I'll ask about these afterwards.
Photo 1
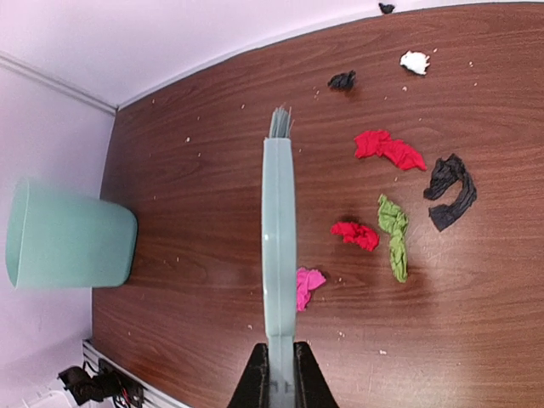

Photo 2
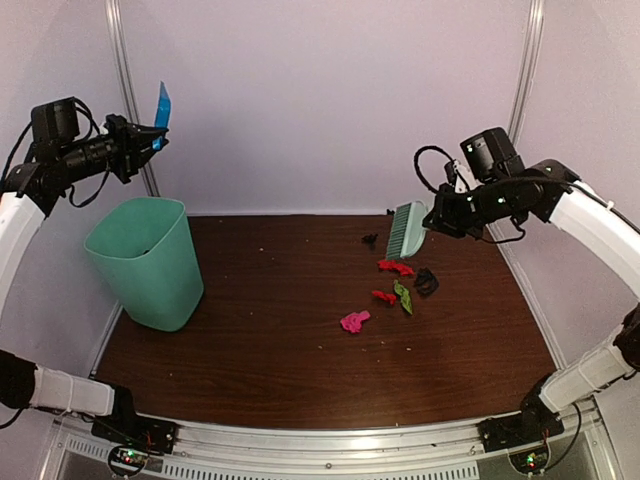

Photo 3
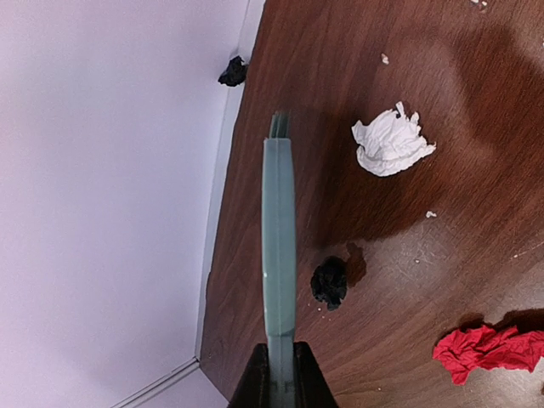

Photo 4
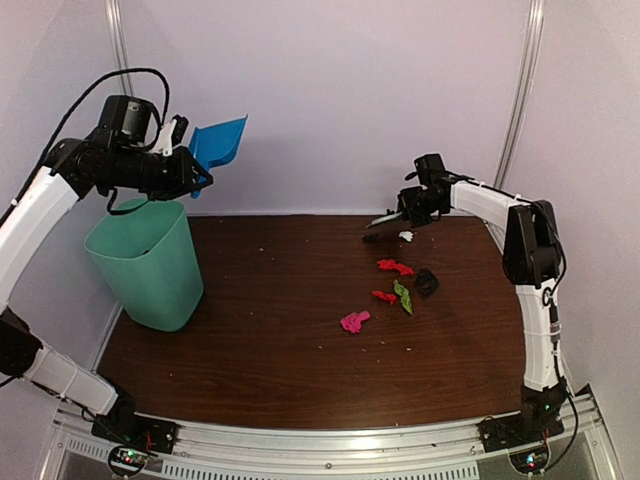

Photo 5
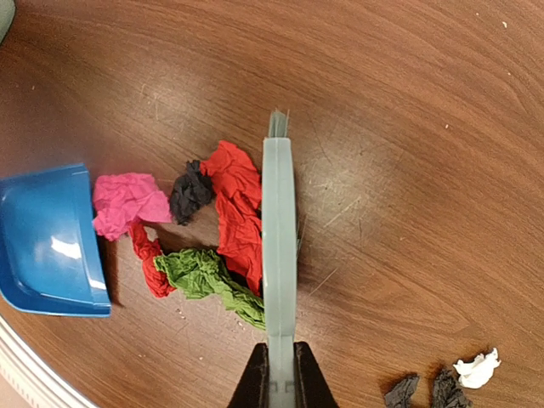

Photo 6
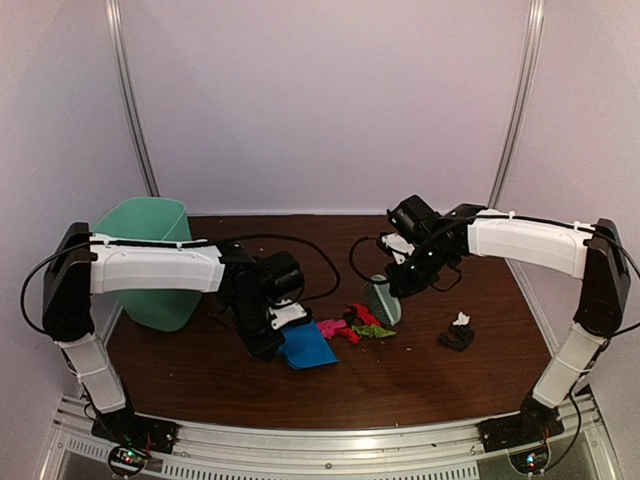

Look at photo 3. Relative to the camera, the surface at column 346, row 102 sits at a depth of 15.8 centimeters.
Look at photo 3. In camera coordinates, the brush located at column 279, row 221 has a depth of 8.3 centimeters.
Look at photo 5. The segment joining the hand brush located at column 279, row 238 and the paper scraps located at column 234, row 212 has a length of 11.5 centimeters.
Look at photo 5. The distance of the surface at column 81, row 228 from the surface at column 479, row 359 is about 34.8 centimeters.
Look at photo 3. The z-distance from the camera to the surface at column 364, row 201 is 17.3 centimeters.
